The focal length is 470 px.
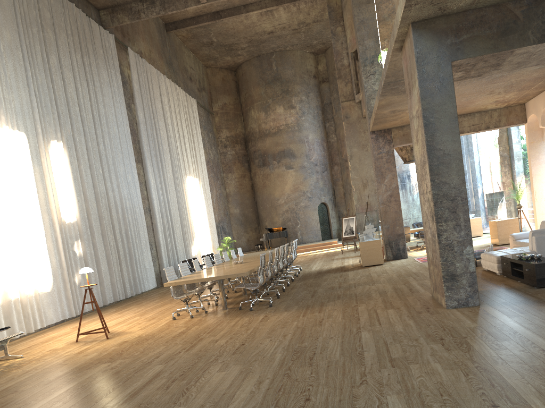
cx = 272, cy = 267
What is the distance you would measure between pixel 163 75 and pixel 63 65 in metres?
8.18

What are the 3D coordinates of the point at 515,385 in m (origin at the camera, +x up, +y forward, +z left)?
(-0.90, 3.54, -1.84)

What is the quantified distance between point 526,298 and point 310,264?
428 inches

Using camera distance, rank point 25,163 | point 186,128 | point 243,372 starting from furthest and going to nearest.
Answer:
point 186,128, point 25,163, point 243,372

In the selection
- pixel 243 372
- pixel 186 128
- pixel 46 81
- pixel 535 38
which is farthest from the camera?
pixel 186 128

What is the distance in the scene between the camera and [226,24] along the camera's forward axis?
22.5 m

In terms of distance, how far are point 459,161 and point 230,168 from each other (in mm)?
23345

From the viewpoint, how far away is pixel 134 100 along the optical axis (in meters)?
16.8

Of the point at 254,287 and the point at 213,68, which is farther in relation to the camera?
the point at 213,68

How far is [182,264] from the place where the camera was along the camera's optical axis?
10089mm

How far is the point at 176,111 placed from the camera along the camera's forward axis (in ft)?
69.0

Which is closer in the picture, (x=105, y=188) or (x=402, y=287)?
(x=402, y=287)

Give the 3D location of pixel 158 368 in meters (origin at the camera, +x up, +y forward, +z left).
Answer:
(-1.22, 5.60, 1.36)

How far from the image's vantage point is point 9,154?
9.91m

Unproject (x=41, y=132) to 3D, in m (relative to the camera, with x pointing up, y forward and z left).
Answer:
(3.19, 11.02, 5.45)

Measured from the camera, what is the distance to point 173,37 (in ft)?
73.7

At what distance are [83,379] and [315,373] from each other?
2.94 meters

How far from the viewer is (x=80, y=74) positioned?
43.3 ft

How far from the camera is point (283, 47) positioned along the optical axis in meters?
26.4

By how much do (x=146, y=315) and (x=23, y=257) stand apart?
2.84m

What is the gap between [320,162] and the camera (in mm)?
28023

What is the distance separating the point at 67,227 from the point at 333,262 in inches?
344

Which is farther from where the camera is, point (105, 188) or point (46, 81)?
point (105, 188)
